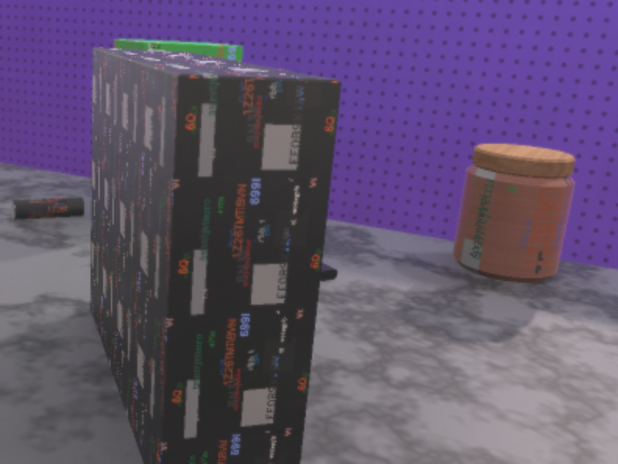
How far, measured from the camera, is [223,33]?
0.97 m

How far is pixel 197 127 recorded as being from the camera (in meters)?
0.23

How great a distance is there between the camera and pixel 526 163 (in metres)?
0.56

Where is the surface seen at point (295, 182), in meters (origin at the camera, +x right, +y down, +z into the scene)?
(-0.005, -0.018, 0.252)

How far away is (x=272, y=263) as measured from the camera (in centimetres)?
25.7

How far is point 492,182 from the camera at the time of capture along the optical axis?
1.885 ft

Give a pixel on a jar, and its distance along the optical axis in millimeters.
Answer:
(514, 211), 571 millimeters

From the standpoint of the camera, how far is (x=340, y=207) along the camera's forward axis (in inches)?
38.18

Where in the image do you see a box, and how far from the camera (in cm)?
(209, 261), 24.7 cm

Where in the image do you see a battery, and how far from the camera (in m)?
(47,208), 0.625 m

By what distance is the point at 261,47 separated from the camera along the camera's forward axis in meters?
0.95

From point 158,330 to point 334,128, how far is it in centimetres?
9.9

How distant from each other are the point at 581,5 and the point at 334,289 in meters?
0.50

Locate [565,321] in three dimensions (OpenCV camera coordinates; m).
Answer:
(0.174, 0.062, 0.519)

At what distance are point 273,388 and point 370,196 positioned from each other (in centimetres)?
69.5

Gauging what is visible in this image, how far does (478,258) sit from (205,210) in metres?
0.39

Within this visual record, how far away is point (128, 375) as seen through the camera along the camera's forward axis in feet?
1.05
